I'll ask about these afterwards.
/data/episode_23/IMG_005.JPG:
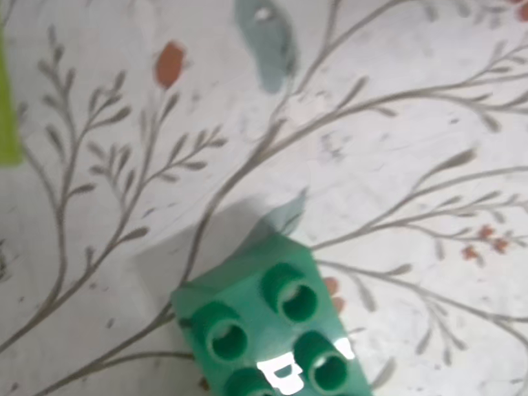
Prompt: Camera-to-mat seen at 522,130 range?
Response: The distance from the camera to the mat seen at 522,130 is 4.9 in.

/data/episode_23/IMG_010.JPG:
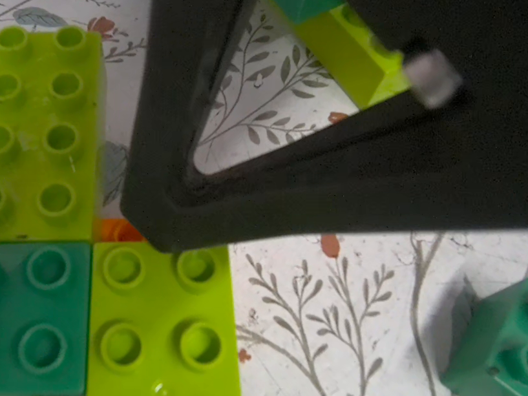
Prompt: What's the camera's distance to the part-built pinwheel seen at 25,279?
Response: The camera sees the part-built pinwheel seen at 25,279 at a depth of 3.4 in.

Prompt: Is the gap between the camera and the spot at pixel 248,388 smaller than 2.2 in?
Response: No

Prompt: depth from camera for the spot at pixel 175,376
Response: From the viewpoint of this photo, the spot at pixel 175,376 is 3.3 in away.

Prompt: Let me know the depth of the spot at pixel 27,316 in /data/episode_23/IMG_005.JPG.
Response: From where the picture was taken, the spot at pixel 27,316 in /data/episode_23/IMG_005.JPG is about 3.7 in away.

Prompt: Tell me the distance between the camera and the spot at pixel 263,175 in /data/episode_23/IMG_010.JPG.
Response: The camera is separated from the spot at pixel 263,175 in /data/episode_23/IMG_010.JPG by 2.9 in.

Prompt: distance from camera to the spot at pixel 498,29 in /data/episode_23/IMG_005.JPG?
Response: Seen from the camera, the spot at pixel 498,29 in /data/episode_23/IMG_005.JPG lies at a depth of 4.7 in.

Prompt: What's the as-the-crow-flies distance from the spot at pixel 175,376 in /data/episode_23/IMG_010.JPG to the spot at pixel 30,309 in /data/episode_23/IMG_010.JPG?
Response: The straight-line distance between the spot at pixel 175,376 in /data/episode_23/IMG_010.JPG and the spot at pixel 30,309 in /data/episode_23/IMG_010.JPG is 1.4 in.

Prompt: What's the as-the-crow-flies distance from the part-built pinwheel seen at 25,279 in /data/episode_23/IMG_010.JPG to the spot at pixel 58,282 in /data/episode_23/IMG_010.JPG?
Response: Going straight from the part-built pinwheel seen at 25,279 in /data/episode_23/IMG_010.JPG to the spot at pixel 58,282 in /data/episode_23/IMG_010.JPG covers 0.4 in.

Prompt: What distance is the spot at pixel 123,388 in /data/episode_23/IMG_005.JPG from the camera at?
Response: Measured from the camera, the spot at pixel 123,388 in /data/episode_23/IMG_005.JPG is 4.0 in away.

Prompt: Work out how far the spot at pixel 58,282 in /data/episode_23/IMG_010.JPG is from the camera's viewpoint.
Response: The camera sees the spot at pixel 58,282 in /data/episode_23/IMG_010.JPG at a depth of 3.3 in.

